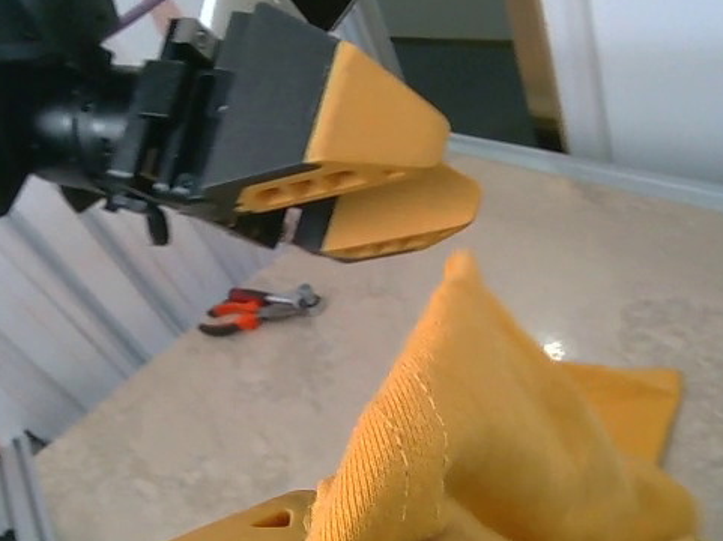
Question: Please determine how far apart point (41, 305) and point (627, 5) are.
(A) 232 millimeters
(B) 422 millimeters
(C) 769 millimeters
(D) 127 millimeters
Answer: C

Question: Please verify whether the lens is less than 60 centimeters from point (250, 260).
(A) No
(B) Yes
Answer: A

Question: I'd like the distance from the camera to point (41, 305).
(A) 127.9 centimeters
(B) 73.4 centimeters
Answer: B

